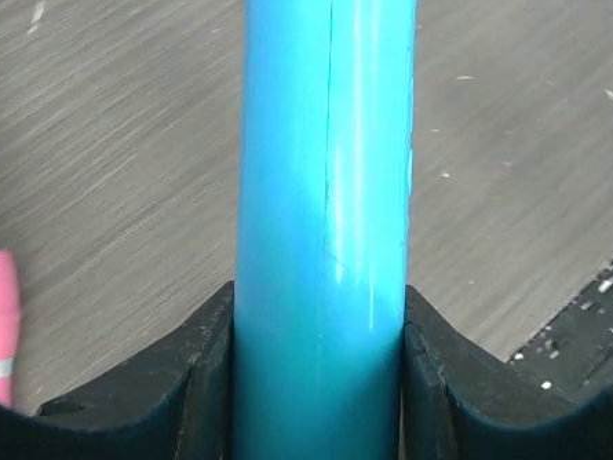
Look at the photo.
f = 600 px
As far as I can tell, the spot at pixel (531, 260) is 425 millimetres from the camera.
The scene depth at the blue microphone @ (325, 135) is 102 millimetres.
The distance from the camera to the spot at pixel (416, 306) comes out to 120 millimetres.
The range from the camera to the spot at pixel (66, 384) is 359 millimetres.
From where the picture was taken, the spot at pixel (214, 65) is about 402 millimetres away.
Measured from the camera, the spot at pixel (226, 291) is 131 millimetres away.
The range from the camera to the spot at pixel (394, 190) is 107 millimetres.
